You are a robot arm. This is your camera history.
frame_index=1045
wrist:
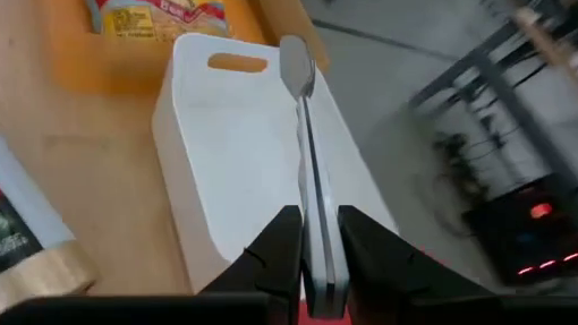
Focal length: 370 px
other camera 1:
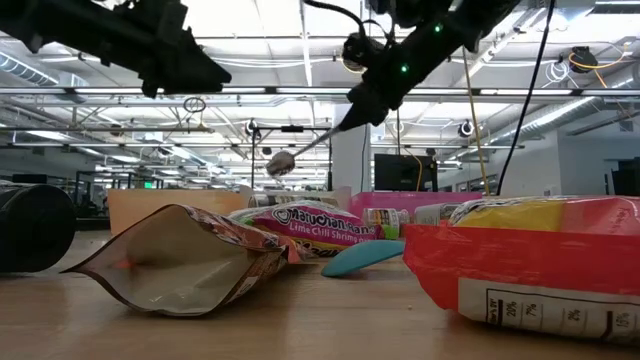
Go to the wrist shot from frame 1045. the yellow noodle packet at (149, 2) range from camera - 30.1 cm.
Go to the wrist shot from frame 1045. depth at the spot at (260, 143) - 35.4 cm.
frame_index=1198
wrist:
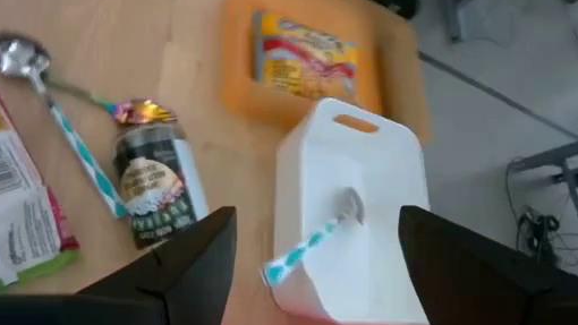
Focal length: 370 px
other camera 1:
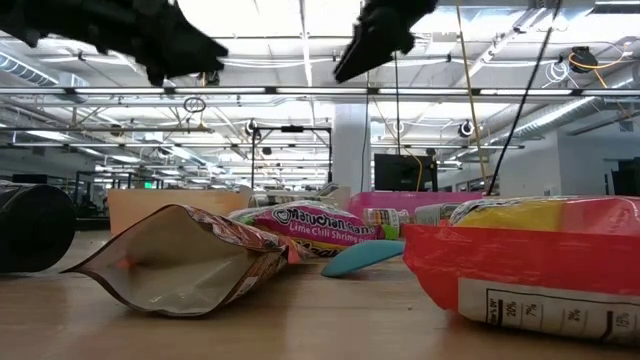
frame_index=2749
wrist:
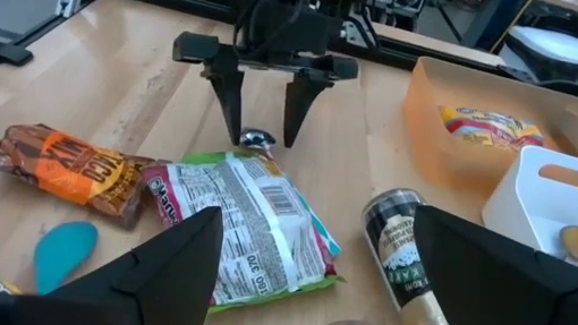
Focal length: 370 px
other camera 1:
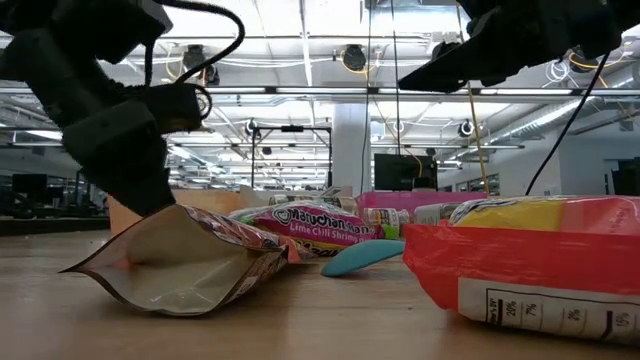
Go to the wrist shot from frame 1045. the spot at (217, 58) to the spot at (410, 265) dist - 25.9 cm.
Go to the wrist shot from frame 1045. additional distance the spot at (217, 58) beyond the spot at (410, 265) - 22.4 cm.
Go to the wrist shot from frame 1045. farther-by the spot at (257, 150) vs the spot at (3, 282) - 19.7 cm.
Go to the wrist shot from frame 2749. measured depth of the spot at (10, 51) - 39.5 cm.
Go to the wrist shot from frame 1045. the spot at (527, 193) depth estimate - 201.3 cm.
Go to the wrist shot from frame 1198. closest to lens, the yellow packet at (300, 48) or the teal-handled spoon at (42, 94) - The teal-handled spoon.
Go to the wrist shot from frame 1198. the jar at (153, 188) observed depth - 25.1 cm.
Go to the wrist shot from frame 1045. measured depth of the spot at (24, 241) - 16.1 cm.
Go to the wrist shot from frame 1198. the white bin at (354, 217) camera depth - 40.6 cm.
